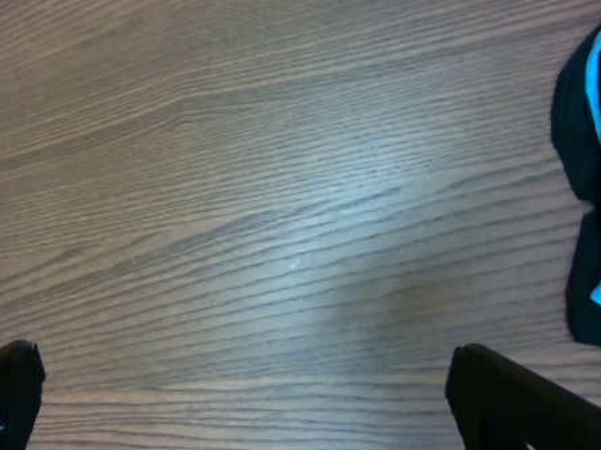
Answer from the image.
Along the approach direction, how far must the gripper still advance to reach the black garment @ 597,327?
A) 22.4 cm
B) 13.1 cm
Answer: B
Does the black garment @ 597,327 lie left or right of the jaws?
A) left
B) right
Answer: B
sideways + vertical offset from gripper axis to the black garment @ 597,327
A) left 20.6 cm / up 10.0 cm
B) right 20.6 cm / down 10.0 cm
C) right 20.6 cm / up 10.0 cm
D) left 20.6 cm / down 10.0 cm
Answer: B
